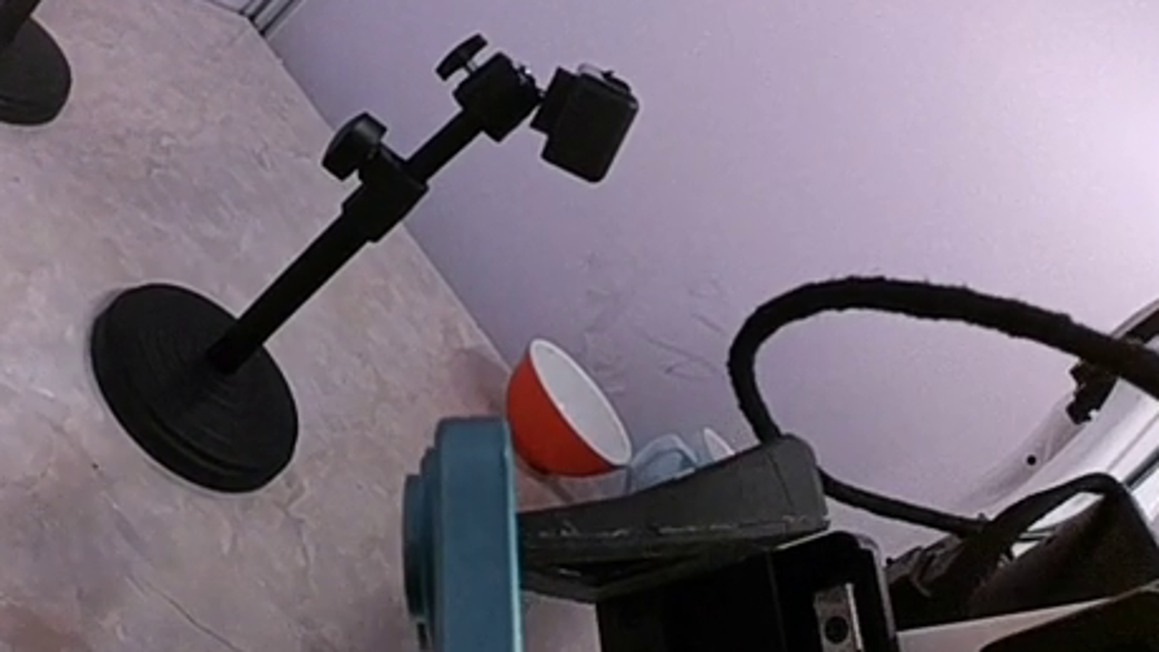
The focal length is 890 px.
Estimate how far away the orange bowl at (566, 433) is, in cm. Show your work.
Physical span ≈ 9.7 cm
Opposite edges: (515, 372), (604, 472)
Span in the image = √((604 - 515)² + (472 - 372)²) = 134 px
Distance from the camera = focal length × physical span / span in the image = 890 × 9.7 / 134 = 64.4 cm
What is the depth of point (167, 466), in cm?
36.0
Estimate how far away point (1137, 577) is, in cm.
18.5
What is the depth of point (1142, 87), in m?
0.608
